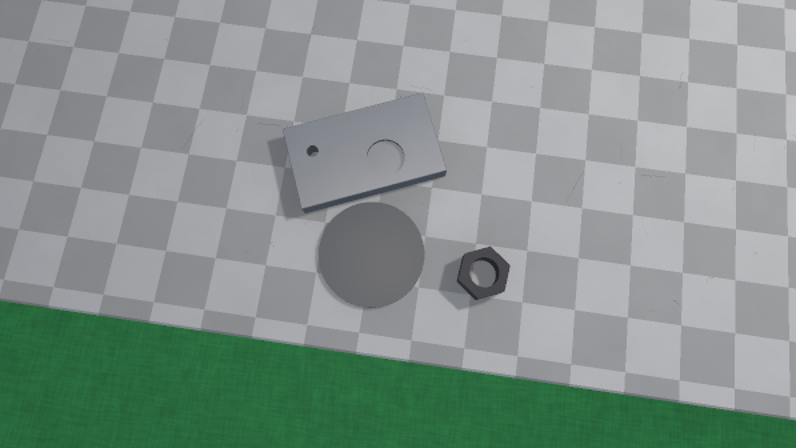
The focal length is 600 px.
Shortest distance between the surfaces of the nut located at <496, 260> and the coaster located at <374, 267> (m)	0.03 m
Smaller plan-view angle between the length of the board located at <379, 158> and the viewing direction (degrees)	76 deg
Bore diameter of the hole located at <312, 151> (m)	0.01 m
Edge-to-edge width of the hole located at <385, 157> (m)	0.03 m
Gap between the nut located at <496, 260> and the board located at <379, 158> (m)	0.07 m
